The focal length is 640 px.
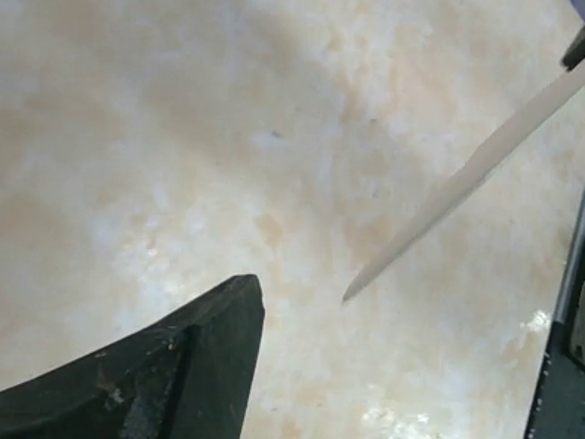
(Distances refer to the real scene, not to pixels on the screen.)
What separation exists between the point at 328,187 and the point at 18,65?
178mm

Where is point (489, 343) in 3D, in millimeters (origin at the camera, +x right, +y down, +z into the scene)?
(152, 96, 476)

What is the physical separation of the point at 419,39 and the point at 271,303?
0.24m

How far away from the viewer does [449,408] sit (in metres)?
0.44

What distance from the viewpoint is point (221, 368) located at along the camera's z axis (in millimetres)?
126

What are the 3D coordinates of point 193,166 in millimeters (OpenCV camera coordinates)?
(-51, -28, 357)

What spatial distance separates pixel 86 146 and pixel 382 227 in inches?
7.55

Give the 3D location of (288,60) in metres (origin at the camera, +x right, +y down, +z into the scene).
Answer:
(-0.001, -0.099, 0.404)

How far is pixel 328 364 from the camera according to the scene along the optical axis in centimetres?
38.7

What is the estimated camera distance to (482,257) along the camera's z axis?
1.596 ft

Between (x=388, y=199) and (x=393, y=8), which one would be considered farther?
(x=393, y=8)

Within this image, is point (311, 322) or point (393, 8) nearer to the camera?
point (311, 322)

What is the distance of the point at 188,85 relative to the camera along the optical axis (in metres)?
0.36

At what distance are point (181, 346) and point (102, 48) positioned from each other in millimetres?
265

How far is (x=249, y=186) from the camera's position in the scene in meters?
0.38

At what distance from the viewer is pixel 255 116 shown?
1.262 feet

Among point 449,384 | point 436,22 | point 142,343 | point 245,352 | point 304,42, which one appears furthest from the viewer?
point 436,22

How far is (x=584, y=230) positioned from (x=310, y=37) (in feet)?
1.11

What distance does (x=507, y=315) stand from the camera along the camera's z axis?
0.49 meters

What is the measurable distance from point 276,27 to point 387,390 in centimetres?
24.0

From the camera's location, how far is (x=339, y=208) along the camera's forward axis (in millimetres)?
410

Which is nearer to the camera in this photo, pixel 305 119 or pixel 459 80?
pixel 305 119

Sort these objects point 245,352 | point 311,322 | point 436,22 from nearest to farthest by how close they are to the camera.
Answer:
point 245,352
point 311,322
point 436,22
